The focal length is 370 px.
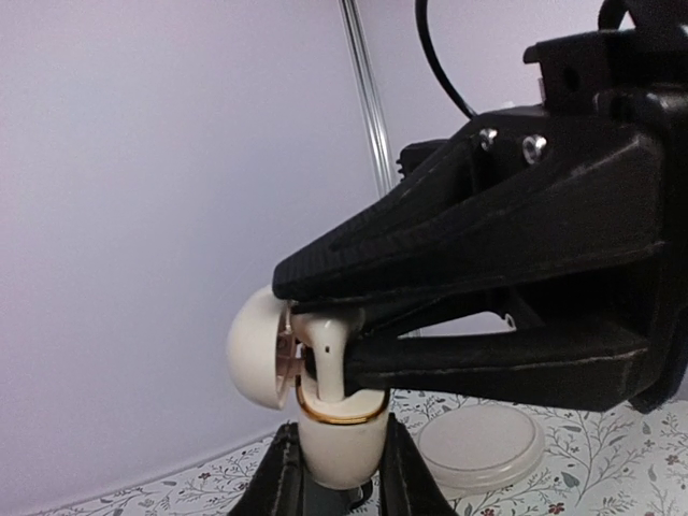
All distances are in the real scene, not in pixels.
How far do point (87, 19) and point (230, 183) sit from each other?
15.99 inches

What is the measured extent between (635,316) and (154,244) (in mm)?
576

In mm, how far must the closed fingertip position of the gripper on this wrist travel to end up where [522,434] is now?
420

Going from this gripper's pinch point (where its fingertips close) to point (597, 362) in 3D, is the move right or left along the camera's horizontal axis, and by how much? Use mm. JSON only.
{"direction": "right", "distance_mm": 52}

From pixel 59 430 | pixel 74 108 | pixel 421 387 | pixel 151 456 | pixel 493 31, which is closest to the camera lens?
pixel 421 387

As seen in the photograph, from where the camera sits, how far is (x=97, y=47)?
45.1cm

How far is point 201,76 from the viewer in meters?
0.570

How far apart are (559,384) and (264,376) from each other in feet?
0.207

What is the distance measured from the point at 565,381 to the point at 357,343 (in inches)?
1.90

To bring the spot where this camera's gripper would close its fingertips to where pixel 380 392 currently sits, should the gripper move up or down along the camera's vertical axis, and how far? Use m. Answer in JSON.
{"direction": "up", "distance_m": 0.020}

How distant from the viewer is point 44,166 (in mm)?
412

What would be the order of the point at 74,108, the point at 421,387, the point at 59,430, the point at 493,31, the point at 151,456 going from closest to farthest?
the point at 421,387
the point at 59,430
the point at 74,108
the point at 151,456
the point at 493,31

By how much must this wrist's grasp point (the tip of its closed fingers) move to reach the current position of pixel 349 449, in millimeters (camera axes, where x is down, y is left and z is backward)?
(-8, -2, 20)

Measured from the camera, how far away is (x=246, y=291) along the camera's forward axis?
60.6 centimetres

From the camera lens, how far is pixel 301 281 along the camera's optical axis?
0.240 ft

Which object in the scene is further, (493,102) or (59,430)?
(493,102)

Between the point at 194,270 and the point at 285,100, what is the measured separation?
1.219 ft

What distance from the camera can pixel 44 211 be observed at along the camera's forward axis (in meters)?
0.412

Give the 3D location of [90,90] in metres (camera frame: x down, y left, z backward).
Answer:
(-0.259, 0.399, -0.452)

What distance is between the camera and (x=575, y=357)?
6.3 centimetres

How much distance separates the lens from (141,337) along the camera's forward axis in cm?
49.2

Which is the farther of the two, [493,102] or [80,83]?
[493,102]

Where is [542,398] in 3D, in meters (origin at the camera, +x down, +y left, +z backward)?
(0.032, -0.044, -0.068)

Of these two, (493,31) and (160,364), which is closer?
(160,364)

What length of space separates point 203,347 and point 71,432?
0.263 metres

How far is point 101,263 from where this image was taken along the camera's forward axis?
1.521ft

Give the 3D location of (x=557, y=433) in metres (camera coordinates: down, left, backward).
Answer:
(0.249, -0.299, -0.404)
